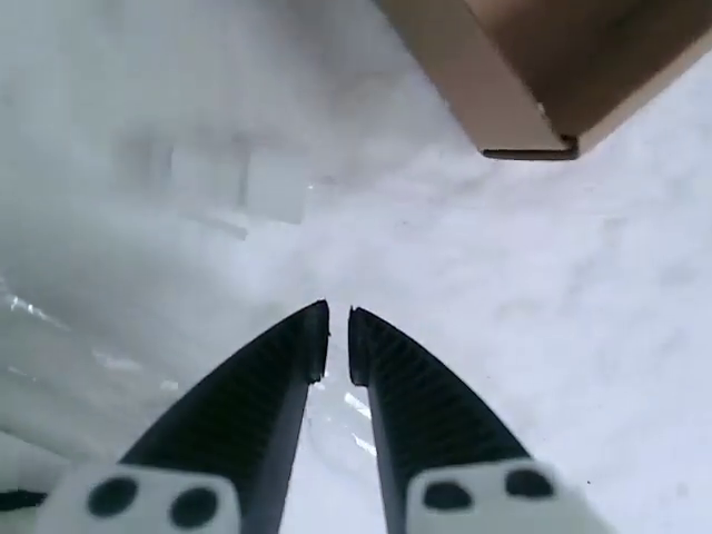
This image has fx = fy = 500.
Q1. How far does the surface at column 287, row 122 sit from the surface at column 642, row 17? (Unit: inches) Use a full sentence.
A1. The real-world distance between the surface at column 642, row 17 and the surface at column 287, row 122 is approximately 5.1 inches.

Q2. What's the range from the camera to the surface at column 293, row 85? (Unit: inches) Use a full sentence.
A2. Measured from the camera, the surface at column 293, row 85 is 6.8 inches away.

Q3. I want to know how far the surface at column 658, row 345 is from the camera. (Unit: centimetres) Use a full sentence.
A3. The z-distance from the camera to the surface at column 658, row 345 is 20.8 centimetres.

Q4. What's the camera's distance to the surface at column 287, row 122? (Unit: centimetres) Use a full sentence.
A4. The z-distance from the camera to the surface at column 287, row 122 is 17.4 centimetres.

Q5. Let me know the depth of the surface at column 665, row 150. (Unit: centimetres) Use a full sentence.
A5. From the lens, the surface at column 665, row 150 is about 19.3 centimetres away.

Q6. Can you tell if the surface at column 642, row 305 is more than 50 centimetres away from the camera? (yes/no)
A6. no

